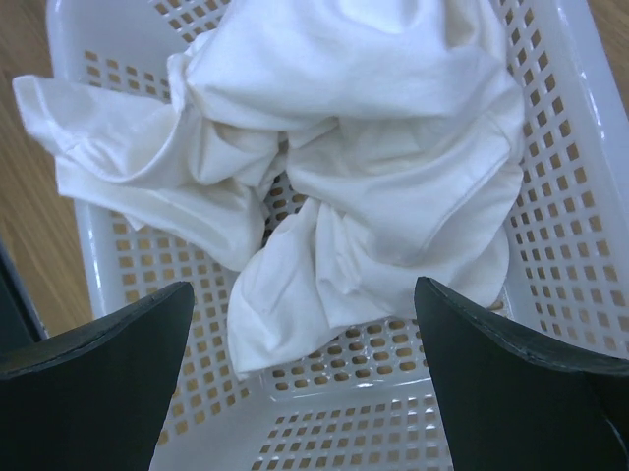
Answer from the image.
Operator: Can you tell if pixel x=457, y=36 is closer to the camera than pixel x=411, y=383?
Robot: Yes.
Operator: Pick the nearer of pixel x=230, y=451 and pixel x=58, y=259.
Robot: Pixel x=230, y=451.
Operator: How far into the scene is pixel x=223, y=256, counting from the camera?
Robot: 26.0 cm.
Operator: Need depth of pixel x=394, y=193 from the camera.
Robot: 18.5 cm.
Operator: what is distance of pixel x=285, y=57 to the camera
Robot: 16.5 cm.
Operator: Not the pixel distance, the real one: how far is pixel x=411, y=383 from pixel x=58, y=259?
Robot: 34.1 cm.
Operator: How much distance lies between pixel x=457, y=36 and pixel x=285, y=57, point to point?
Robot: 7.2 cm.
